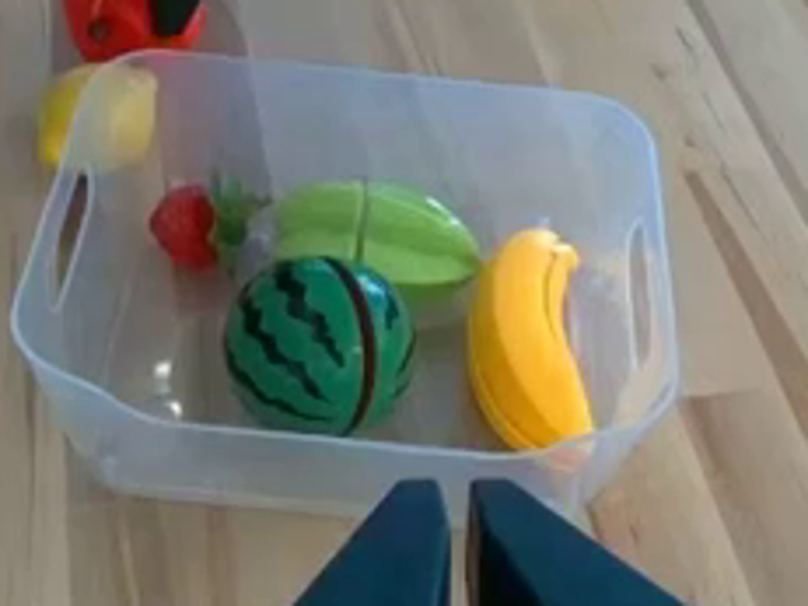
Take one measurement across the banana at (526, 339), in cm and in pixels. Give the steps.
Actual size ~ 3.4 cm
Edges: (466, 345), (564, 336)
Apparent size = sqrt((564 - 466)**2 + (345 - 336)**2) = 98 px
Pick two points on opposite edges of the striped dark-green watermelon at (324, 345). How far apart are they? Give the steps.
Actual size ~ 6.5 cm
Edges: (225, 345), (414, 345)
Apparent size = 414 - 225 = 189 px
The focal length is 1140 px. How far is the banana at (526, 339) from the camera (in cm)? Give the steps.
Depth = focal length * actual size / apparent size = 1140 * 3.4 / 98 = 39.6 cm
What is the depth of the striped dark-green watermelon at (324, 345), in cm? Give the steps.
Depth = focal length * actual size / apparent size = 1140 * 6.5 / 189 = 39.2 cm
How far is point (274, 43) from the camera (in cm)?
54.4
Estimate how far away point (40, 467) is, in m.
0.393
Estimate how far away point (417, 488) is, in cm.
10.4
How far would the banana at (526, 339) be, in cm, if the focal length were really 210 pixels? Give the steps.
Depth = focal length * actual size / apparent size = 210 * 3.4 / 98 = 7.3 cm
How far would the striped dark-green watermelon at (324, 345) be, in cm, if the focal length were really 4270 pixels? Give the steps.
Depth = focal length * actual size / apparent size = 4270 * 6.5 / 189 = 146.9 cm
